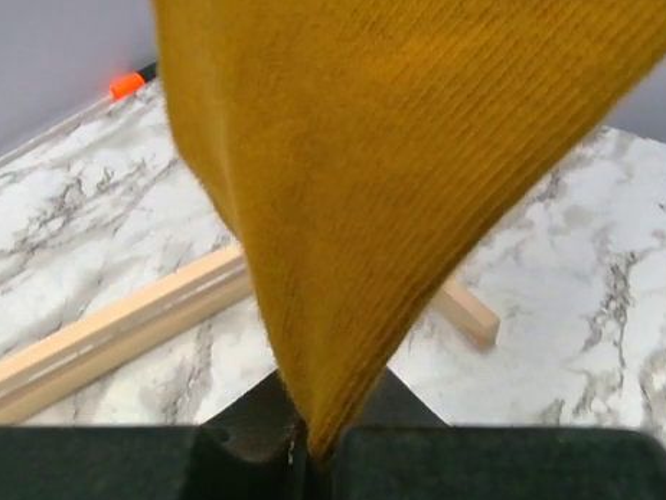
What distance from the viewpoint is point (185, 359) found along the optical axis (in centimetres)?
36.0

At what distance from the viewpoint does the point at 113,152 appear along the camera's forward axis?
528 mm

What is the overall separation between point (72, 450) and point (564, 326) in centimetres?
36.6

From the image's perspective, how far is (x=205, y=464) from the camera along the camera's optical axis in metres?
0.04

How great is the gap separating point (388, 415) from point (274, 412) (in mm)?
17

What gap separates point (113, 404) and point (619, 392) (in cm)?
30.0

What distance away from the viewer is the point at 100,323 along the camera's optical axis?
32.9 centimetres

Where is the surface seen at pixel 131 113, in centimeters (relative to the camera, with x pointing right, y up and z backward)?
(-19.9, 13.6, -57.4)

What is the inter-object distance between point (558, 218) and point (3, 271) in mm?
419

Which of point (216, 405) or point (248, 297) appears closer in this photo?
point (216, 405)

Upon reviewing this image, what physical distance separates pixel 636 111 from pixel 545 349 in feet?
1.02

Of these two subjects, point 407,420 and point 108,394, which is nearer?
point 407,420

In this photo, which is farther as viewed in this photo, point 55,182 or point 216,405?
point 55,182

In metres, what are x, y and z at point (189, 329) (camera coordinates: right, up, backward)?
(-0.094, -0.052, -0.377)

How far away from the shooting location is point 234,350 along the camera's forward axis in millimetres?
362

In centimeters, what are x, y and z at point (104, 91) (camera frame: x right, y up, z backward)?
(-23.7, 16.5, -60.2)

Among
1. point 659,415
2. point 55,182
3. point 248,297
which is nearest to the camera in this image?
point 659,415

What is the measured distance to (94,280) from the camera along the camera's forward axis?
41.5cm

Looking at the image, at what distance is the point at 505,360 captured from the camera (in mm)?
342

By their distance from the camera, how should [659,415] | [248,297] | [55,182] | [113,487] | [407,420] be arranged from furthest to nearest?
[55,182]
[248,297]
[659,415]
[407,420]
[113,487]

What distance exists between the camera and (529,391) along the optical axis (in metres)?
0.33

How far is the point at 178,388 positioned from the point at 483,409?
18.3cm

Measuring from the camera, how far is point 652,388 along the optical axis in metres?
0.32
